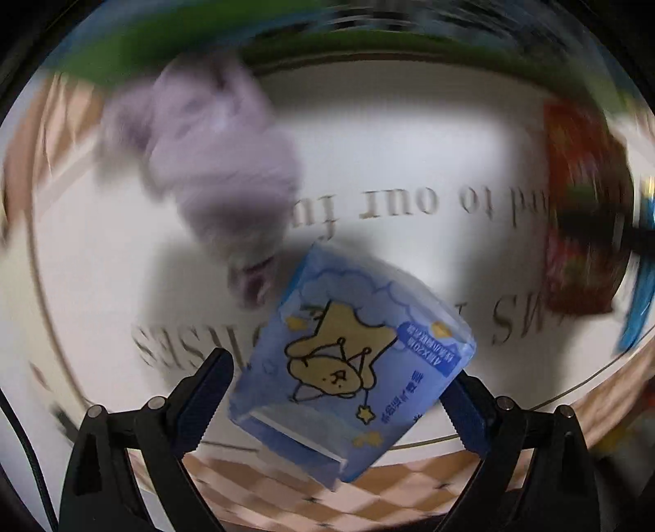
The scene depth at the point at [183, 226] is 142 mm.
The camera is separated from the point at [516, 352] by 150 mm.
Of the point at [146, 189] and the point at [363, 368], the shallower in depth is the point at [363, 368].
Comparing the point at [497, 374] with the point at [426, 77], the object at greater depth is the point at [497, 374].
